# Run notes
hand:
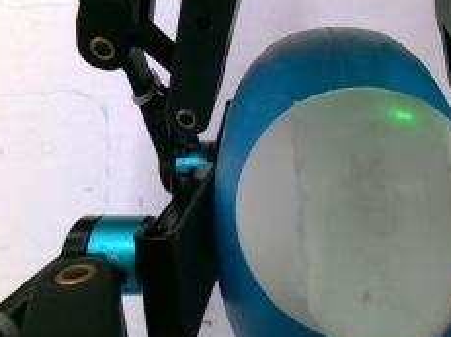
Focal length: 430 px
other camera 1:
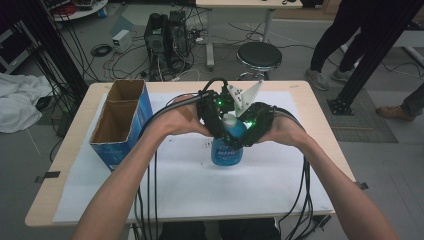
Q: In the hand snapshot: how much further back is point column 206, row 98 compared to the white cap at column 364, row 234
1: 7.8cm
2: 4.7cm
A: 1
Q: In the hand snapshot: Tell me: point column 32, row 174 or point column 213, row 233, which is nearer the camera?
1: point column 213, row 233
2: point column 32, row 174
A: 1
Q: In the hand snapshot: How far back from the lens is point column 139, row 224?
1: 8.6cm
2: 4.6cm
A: 1
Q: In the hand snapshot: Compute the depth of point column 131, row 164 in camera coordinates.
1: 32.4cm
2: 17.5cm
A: 1
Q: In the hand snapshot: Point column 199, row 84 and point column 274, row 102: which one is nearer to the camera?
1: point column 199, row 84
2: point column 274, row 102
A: 2
